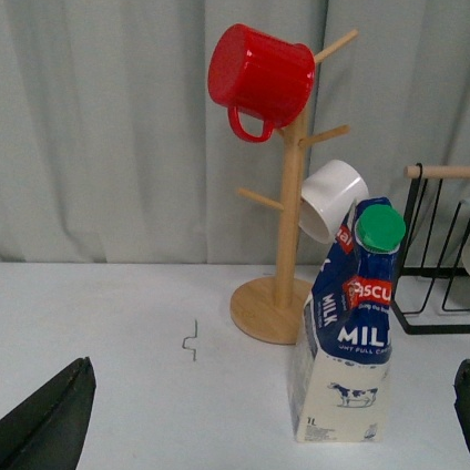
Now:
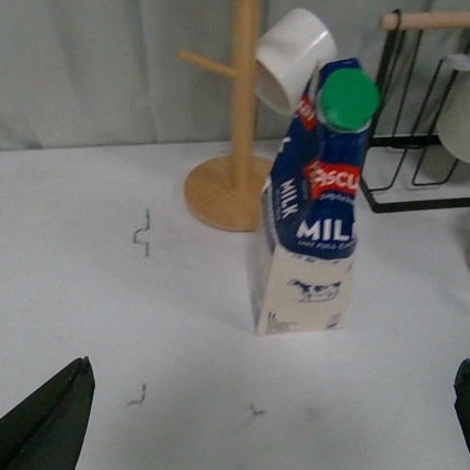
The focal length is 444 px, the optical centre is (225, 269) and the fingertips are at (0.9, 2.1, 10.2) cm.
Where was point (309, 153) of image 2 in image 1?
[348, 271]
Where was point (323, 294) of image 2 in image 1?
[360, 400]
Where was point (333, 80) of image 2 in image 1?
[367, 212]
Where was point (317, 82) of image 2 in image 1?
[354, 214]
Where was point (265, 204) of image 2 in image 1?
[307, 315]
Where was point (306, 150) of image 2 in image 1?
[345, 268]
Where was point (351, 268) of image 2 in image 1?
[387, 376]
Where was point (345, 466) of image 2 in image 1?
out of view
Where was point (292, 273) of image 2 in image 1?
[332, 376]
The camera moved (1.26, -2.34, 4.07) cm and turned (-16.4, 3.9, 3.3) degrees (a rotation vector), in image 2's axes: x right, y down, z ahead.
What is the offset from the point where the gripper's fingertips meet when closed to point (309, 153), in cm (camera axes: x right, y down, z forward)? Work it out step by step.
Match in image 1: (348, 271)
Lens distortion: small
Corrected for the turn = (348, 271) rotated by (16.4, -3.9, -3.3) degrees = (317, 135)
Disparity in y = 135 - 153 = -18 px
Pixels from centre = 135 - 269 = -134 px
Depth = (focal length × move down - pixels from centre × move ahead) / disparity = (444 × (-2.34) - (-134) × 4.07) / (-18) = (-1038.96 - (-545.38)) / (-18) = -493.58 / (-18) = 27.4 cm
Right of the camera = (x - centre x) × depth / focal length = (309 - 225) × 27.4 / 444 = 5.2 cm
Down from the camera = (y - centre y) × depth / focal length = (153 - 269) × 27.4 / 444 = -7.2 cm
From the fingertips = (right, down, depth) - fingertips = (5.2, -7.2, 27.4) - (0.9, 2.1, 10.2) = (4.3, -9.3, 17.2) cm
Would the fingertips close on that exact spot? no
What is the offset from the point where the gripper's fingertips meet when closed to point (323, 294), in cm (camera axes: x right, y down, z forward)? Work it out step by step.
Match in image 1: (360, 400)
Lens distortion: small
Corrected for the turn = (360, 400) rotated by (16.4, -3.9, -3.3) degrees = (326, 262)
Disparity in y = 262 - 294 = -32 px
Pixels from centre = 262 - 269 = -7 px
Depth = (focal length × move down - pixels from centre × move ahead) / disparity = (444 × (-2.34) - (-7) × 4.07) / (-32) = (-1038.96 - (-28.49)) / (-32) = -1010.47 / (-32) = 31.6 cm
Right of the camera = (x - centre x) × depth / focal length = (323 - 225) × 31.6 / 444 = 7.0 cm
Down from the camera = (y - centre y) × depth / focal length = (294 - 269) × 31.6 / 444 = 1.8 cm
From the fingertips = (right, down, depth) - fingertips = (7.0, 1.8, 31.6) - (0.9, 2.1, 10.2) = (6.1, -0.3, 21.4) cm
Would the fingertips close on that exact spot? no
